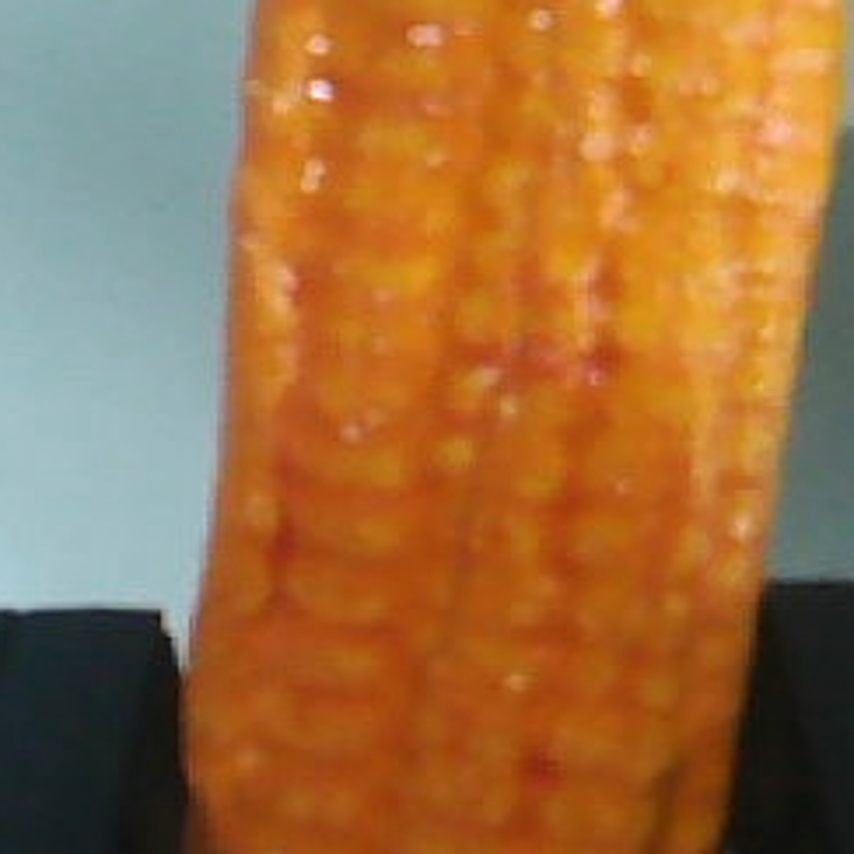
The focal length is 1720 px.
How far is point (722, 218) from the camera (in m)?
0.10
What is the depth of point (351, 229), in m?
0.10
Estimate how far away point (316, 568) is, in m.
0.10
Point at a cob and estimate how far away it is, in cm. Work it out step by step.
Pixel: (540, 99)
Edges: (232, 283), (801, 334)
Size in pixels = √((801 − 232)² + (334 − 283)²) = 571 px
Physical size ≈ 3.5 cm
Depth = focal length × physical size / size in pixels = 1720 × 3.5 / 571 = 10.5 cm
